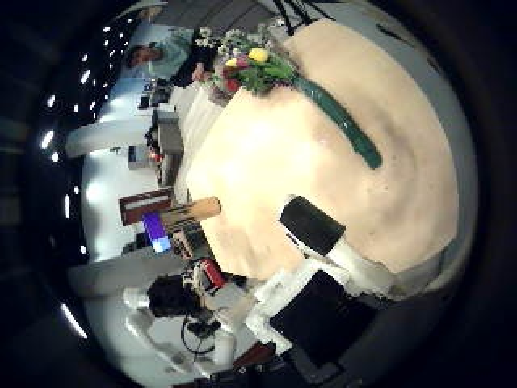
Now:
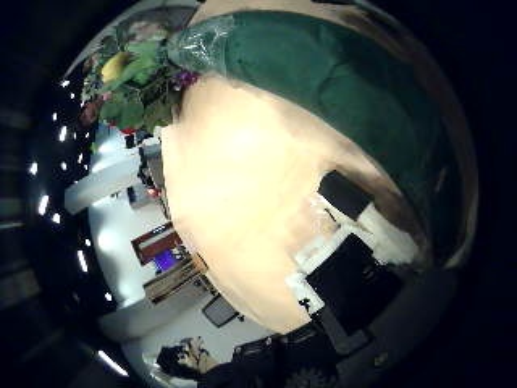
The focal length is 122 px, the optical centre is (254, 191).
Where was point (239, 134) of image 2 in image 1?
[302, 115]
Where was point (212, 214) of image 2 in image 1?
[267, 149]
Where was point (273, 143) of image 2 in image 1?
[314, 121]
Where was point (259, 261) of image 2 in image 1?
[291, 172]
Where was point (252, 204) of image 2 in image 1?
[299, 140]
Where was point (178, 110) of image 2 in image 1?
[263, 92]
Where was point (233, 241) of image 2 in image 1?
[276, 164]
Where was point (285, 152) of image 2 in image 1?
[317, 124]
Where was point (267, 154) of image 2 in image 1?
[311, 123]
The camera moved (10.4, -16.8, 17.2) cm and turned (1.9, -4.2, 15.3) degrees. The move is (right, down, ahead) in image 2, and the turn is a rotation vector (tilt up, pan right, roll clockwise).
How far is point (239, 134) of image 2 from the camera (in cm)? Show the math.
In image 1: (302, 115)
Lens distortion: too large to triangulate
Depth by eye ≈ 10.5 cm
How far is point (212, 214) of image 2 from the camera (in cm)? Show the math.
In image 1: (267, 149)
Lens distortion: small
With the camera's turn undone = (267, 149) rotated by (-1.9, 4.2, -15.3) degrees = (265, 150)
Shift in y = 150 − 214 = -64 px
Pixels from centre = 150 − 191 = -41 px
Depth = (focal length × move down − pixels from centre × move ahead) / shift = (122 × (-16.8) − (-41) × 17.2) / (-64) = (-2049.6 − (-705.2)) / (-64) = -1344.4 / (-64) = 21.0 cm
